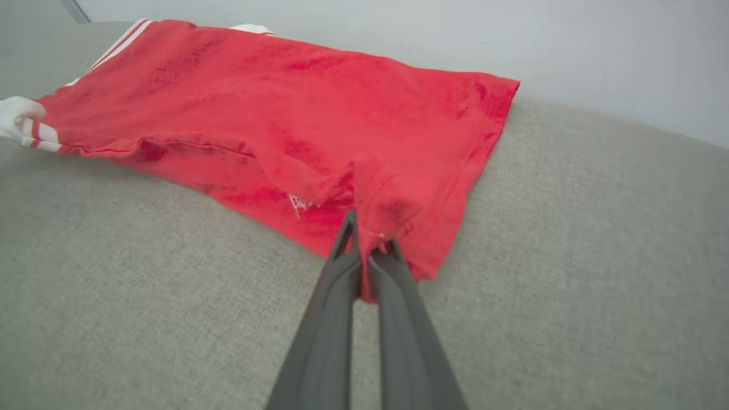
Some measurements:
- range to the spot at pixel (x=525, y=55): 0.386 metres
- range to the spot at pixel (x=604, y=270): 0.167 metres
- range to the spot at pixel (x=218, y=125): 0.243 metres
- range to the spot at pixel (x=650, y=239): 0.179 metres
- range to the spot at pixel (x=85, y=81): 0.280 metres
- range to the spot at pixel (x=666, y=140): 0.245 metres
